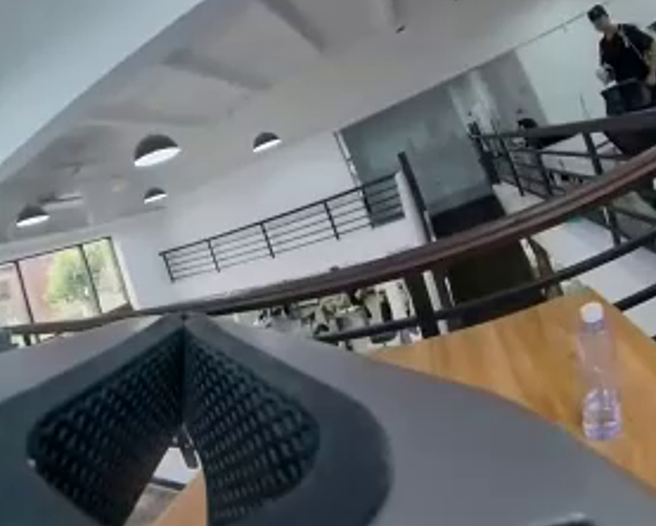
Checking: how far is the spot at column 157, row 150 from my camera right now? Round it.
2.8 metres

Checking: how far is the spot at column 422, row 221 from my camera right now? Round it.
5.5 metres

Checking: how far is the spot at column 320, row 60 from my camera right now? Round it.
5.5 metres

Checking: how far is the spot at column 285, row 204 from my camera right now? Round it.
6.8 metres

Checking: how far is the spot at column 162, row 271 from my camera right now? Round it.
7.7 metres

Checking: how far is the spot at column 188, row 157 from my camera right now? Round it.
6.3 metres

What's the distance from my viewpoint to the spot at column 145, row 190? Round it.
6.3 metres

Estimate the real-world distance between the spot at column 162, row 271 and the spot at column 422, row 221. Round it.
5.6 metres

